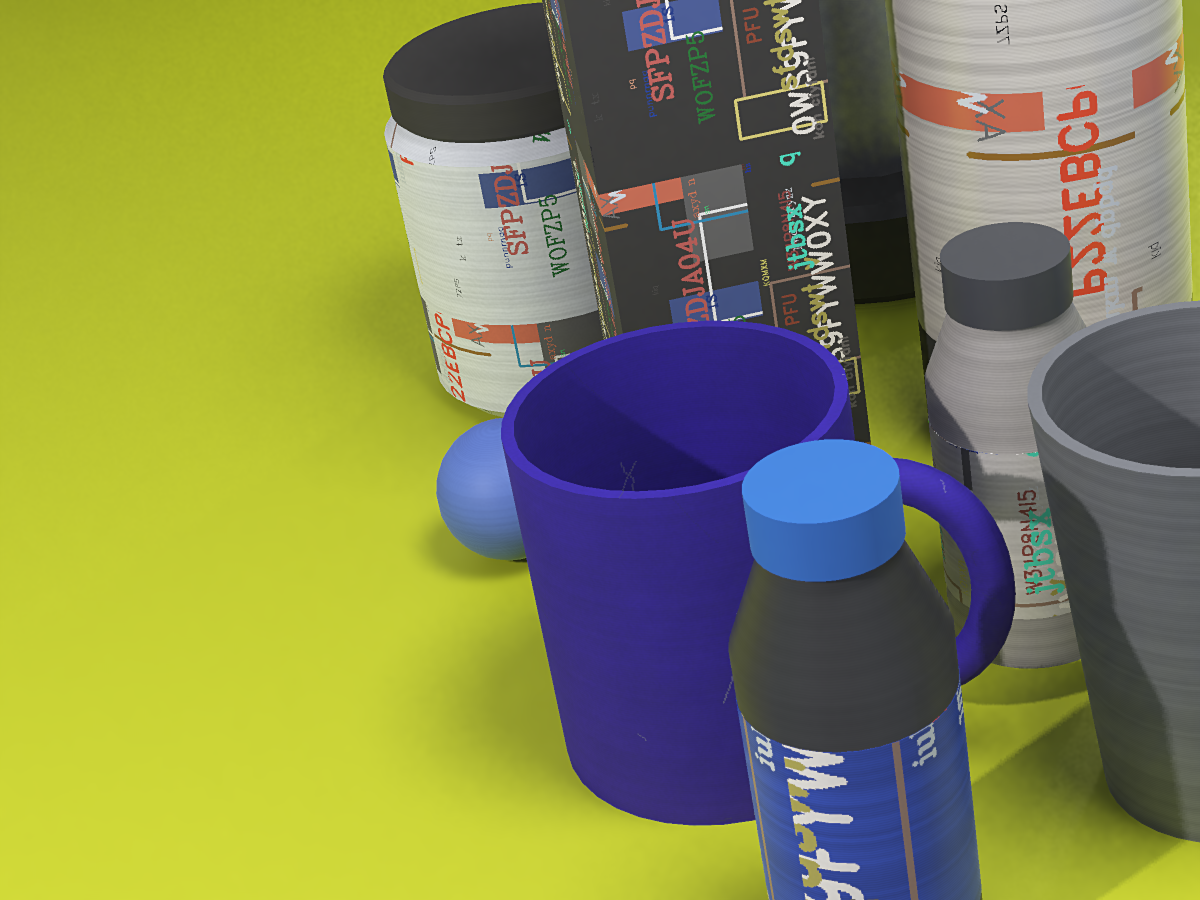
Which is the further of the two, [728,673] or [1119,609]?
[728,673]

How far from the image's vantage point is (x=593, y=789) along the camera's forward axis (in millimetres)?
558

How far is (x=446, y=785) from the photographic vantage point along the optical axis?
1.873 feet

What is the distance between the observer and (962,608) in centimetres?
57.7

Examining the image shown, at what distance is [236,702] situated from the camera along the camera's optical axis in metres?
0.616

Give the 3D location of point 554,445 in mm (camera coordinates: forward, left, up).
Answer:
(559, 11, 1)

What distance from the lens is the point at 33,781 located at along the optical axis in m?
0.600

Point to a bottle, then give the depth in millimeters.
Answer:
[849,688], 439 millimeters

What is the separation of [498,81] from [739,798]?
240 millimetres

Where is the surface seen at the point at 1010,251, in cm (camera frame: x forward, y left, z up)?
(53.8, -9.5, 4.6)

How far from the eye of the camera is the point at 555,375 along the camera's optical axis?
554 mm

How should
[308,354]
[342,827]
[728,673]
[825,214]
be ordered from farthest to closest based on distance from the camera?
[308,354], [825,214], [342,827], [728,673]

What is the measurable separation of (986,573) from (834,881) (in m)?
0.087

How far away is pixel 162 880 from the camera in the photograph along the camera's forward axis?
55.7 cm

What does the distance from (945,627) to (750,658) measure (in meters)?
0.038

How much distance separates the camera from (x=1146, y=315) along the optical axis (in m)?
0.508

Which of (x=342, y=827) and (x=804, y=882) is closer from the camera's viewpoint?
(x=804, y=882)
